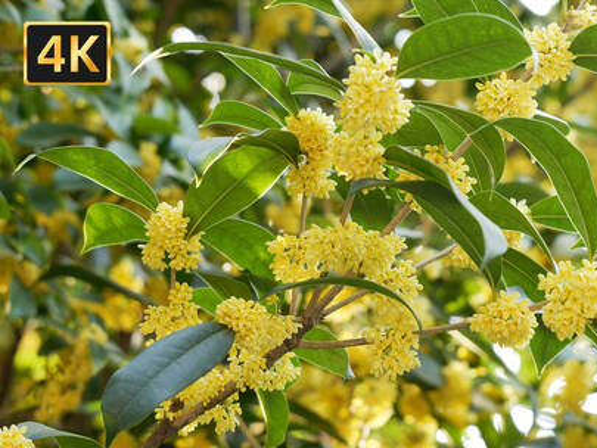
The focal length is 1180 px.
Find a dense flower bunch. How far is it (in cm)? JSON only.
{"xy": [587, 294], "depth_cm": 55.2}
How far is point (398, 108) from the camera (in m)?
0.53
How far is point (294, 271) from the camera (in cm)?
58.3
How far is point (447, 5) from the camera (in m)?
0.60
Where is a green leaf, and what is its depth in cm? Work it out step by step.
Pixel: (245, 53)
Edge pixels: (148, 55), (344, 86)
Apparent size = √((344 − 148)² + (86 − 55)²) = 198 px
Actual size ≈ 9.1 cm
Depth = focal length × actual size ÷ apparent size = 1180 × 9.1 ÷ 198 = 54.2 cm
